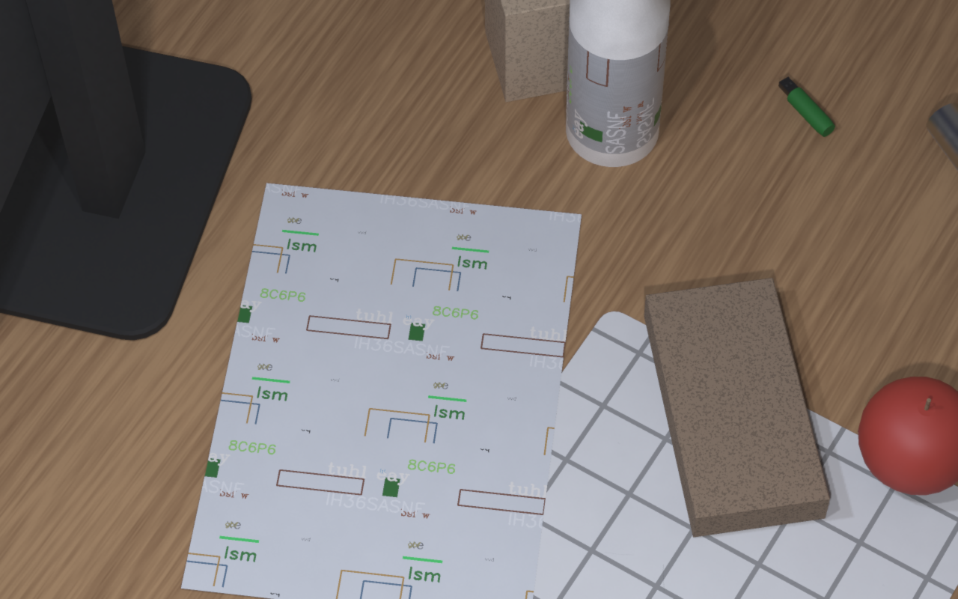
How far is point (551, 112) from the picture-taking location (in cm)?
163.4

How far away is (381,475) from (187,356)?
153 mm

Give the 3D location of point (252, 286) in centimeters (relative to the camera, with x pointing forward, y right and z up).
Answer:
(156.0, -14.6, 0.8)

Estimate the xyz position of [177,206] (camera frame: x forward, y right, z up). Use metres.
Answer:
(1.584, -0.198, 0.061)

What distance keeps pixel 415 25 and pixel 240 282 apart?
0.237 meters

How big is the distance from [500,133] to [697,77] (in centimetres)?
14.3

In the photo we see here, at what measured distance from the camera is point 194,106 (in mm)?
1627

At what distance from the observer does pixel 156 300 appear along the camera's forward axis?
60.86 inches

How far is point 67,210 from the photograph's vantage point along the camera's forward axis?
158.4cm

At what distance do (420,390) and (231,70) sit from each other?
280 mm

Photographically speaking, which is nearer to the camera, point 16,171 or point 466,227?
point 16,171

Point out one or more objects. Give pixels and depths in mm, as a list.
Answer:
- plug [807,107]: 1619 mm

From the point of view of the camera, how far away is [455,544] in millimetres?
1461

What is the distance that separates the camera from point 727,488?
1.449m

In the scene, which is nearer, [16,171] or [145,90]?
[16,171]

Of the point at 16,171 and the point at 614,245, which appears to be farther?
the point at 614,245

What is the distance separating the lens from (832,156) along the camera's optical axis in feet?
5.288

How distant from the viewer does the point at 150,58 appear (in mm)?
1650
